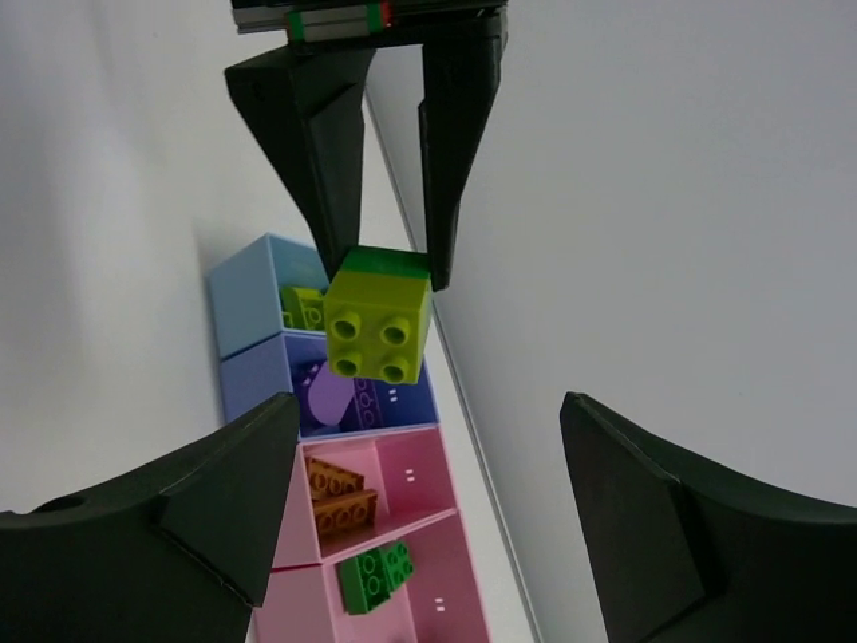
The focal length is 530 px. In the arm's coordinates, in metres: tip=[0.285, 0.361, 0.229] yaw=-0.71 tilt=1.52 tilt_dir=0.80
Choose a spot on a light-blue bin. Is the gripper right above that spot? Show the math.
Light-blue bin: pixel (241, 302)
Spot straight below the gripper: (40, 542)
Offset right in the picture ≈ 0.050 m
Offset up in the picture ≈ 0.171 m
Picture right, in the arm's axes = (cos(yaw), sin(yaw)) = (cos(-0.71), sin(-0.71)) = (0.758, -0.652)
Picture up, in the arm's axes = (-sin(yaw), cos(yaw)) = (0.652, 0.758)
Move = offset right × picture right + offset up × picture up = 0.050 × (0.758, -0.652) + 0.171 × (0.652, 0.758) = (0.149, 0.097) m
Goal = tip + move = (0.285, 0.361) + (0.149, 0.097) = (0.434, 0.458) m
Length of the move = √(0.149² + 0.097²) = 0.178 m
Lined up (within 0.02 m)? 0.178 ≥ 0.02, so no
